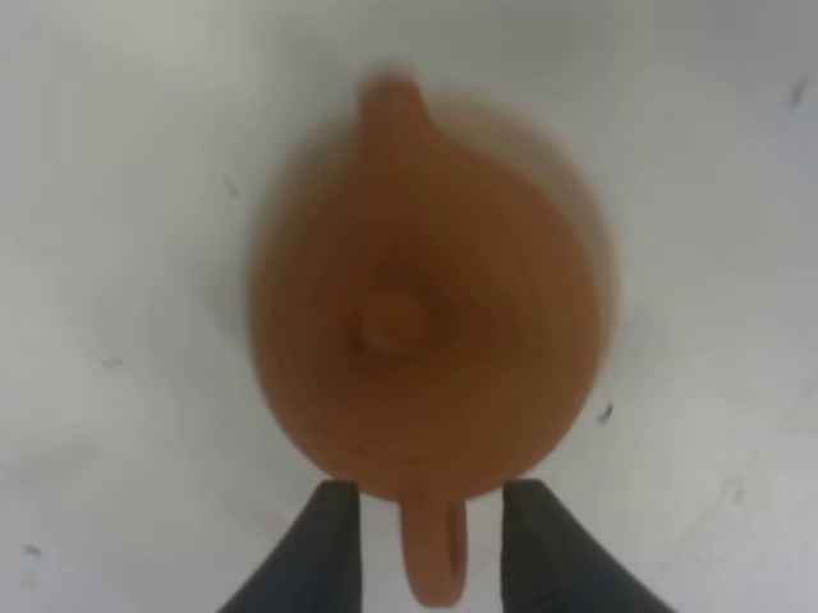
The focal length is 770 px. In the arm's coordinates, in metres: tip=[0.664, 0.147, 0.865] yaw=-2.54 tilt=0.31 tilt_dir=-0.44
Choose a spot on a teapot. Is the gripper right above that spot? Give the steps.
Teapot: pixel (422, 337)
Spot straight below the gripper: (486, 357)
Offset right in the image ≈ -0.020 m
Offset up in the image ≈ 0.006 m
Image right, in the arm's axes = (cos(yaw), sin(yaw)) = (cos(-2.54), sin(-2.54)) = (-0.824, -0.566)
Image up, in the arm's axes = (-sin(yaw), cos(yaw)) = (0.566, -0.824)
Move = offset right * image right + offset up * image up = -0.020 * (-0.824, -0.566) + 0.006 * (0.566, -0.824) = (0.020, 0.006) m
New position = tip + move = (0.664, 0.147) + (0.020, 0.006) = (0.684, 0.153) m
Distance to move = sqrt(0.020^2 + 0.006^2) = 0.021 m
Lined up (within 0.02 m)? 0.021 >= 0.02, so no
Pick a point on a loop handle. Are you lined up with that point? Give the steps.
Loop handle: pixel (432, 567)
Spot straight below the gripper: (486, 357)
Offset right in the image ≈ -0.018 m
Offset up in the image ≈ -0.075 m
Image right, in the arm's axes = (cos(yaw), sin(yaw)) = (cos(-2.54), sin(-2.54)) = (-0.824, -0.566)
Image up, in the arm's axes = (-sin(yaw), cos(yaw)) = (0.566, -0.824)
Move = offset right * image right + offset up * image up = -0.018 * (-0.824, -0.566) + (-0.075) * (0.566, -0.824) = (-0.028, 0.072) m
New position = tip + move = (0.664, 0.147) + (-0.028, 0.072) = (0.636, 0.219) m
Distance to move = sqrt((-0.028)^2 + 0.072^2) = 0.077 m
Lined up (within 0.02 m)? 0.077 >= 0.02, so no
